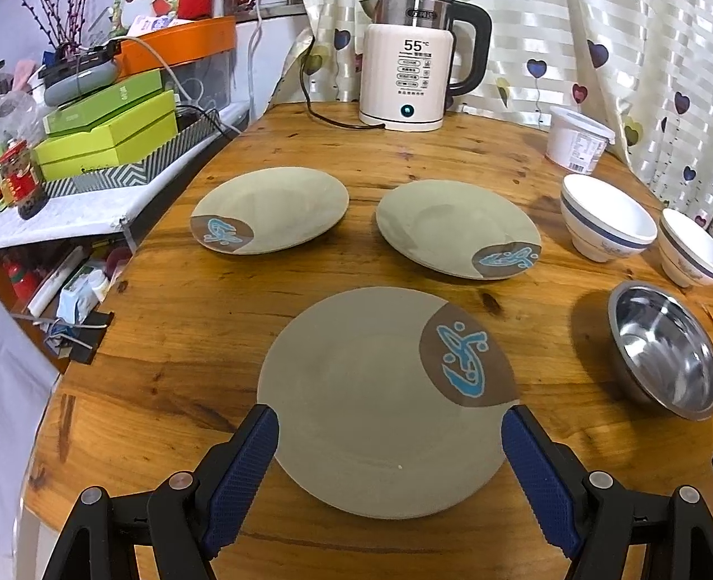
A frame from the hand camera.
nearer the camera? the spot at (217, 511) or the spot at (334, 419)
The spot at (217, 511) is closer to the camera.

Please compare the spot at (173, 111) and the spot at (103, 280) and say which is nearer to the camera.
The spot at (173, 111) sits closer.

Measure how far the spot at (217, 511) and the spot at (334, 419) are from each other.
My estimate is 12.2 centimetres.

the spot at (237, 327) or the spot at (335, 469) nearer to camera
The spot at (335, 469) is closer to the camera.

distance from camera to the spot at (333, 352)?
Maybe 21.0 centimetres.

